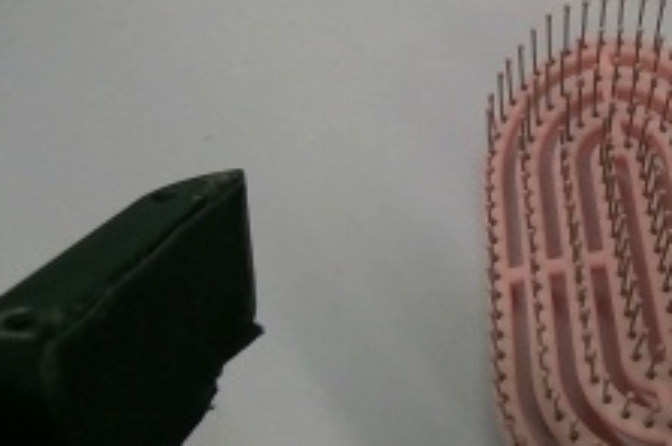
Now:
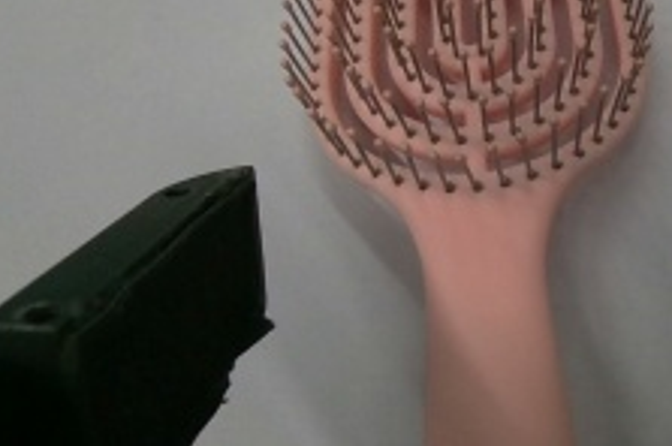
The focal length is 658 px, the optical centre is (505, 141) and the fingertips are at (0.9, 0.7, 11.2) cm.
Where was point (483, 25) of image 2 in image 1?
[667, 341]
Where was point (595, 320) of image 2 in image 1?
out of view
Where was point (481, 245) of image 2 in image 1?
out of view
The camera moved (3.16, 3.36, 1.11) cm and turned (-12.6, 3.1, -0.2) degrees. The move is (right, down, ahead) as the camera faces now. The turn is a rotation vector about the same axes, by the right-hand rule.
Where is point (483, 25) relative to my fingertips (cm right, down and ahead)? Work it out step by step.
In image 1: (667, 341)
Lens distortion: small
Without the rotation = (667, 341) rotated by (12.6, -3.1, 0.2) degrees = (623, 190)
Parallax in y = 190 - 25 = 165 px
Pixels from centre = 190 - 141 = 49 px
Depth = (focal length * move down - pixels from centre * move ahead) / parallax = (658 * 3.36 - 49 * 1.11) / 165 = (2210.88 - 54.39) / 165 = 2156.49 / 165 = 13.1 cm
Right of the camera = (x - centre x) * depth / focal length = (483 - 505) * 13.1 / 658 = -0.4 cm
Down from the camera = (y - centre y) * depth / focal length = (25 - 141) * 13.1 / 658 = -2.3 cm
Offset = (right, down, depth) - fingertips = (-0.4, -2.3, 13.1) - (0.9, 0.7, 11.2) = (-1.3, -3.0, 1.9) cm
Would closing now pinch that exact spot? no
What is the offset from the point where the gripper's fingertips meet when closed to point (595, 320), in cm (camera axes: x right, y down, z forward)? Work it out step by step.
In image 1: out of view, so can't triangulate
Depth by eye ≈ 12.2 cm
Right of the camera = (x - centre x) * depth / focal length = (595 - 505) * 12.2 / 658 = 1.7 cm
Down from the camera = (y - centre y) * depth / focal length = (320 - 141) * 12.2 / 658 = 3.3 cm
Offset = (right, down, depth) - fingertips = (1.7, 3.3, 12.2) - (0.9, 0.7, 11.2) = (0.8, 2.6, 1.0) cm
Would closing now pinch that exact spot? no
